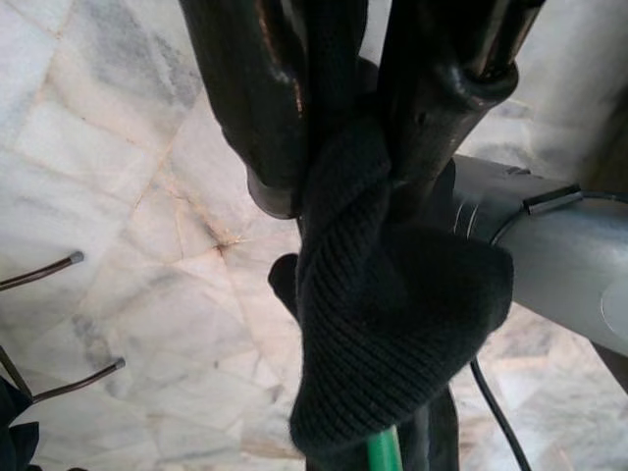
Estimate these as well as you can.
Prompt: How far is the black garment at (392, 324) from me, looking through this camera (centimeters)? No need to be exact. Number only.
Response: 6

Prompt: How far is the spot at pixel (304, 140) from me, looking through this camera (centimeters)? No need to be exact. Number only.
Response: 7

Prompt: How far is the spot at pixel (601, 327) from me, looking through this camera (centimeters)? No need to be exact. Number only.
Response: 21

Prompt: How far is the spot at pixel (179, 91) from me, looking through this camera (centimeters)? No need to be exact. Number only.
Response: 77

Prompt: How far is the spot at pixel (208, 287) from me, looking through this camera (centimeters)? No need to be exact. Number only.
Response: 105

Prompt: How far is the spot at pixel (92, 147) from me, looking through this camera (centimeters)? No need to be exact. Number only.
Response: 81

